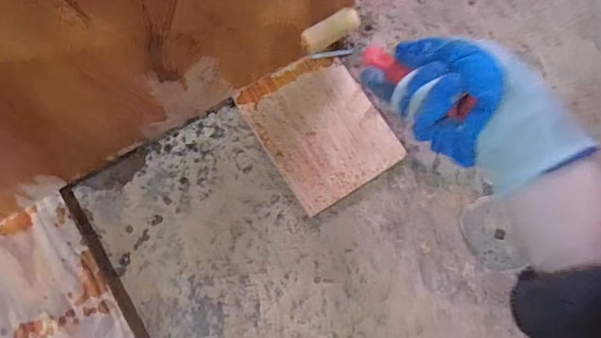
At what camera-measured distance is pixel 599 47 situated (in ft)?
1.731

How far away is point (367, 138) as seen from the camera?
1.611 feet

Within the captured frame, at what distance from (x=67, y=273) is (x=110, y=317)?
6.0 centimetres

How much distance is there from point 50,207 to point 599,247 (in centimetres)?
45.7

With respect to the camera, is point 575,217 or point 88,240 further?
point 88,240

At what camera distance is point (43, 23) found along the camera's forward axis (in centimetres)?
27.6

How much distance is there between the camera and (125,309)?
1.464 feet

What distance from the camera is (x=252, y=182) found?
0.488 m

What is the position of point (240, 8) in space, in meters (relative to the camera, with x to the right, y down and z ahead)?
(-0.049, -0.129, 0.378)

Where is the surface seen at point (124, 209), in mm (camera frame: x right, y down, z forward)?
(-179, 42, 477)

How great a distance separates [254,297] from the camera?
0.452m

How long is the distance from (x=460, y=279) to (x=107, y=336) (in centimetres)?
34.0

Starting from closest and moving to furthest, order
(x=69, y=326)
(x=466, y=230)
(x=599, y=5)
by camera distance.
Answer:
(x=69, y=326)
(x=466, y=230)
(x=599, y=5)

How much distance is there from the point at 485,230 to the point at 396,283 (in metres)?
0.105

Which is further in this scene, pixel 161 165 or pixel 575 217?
pixel 161 165

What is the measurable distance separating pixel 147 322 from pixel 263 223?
0.472 ft

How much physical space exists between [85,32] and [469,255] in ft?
1.297

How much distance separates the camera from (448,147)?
32.0 centimetres

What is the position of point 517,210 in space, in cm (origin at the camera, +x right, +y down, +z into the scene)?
(13.4, 2.6, 29.0)

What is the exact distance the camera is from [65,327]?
432 mm

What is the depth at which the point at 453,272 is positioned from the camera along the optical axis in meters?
0.467

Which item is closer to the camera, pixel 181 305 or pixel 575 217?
pixel 575 217

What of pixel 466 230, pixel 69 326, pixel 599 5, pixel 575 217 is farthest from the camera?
pixel 599 5
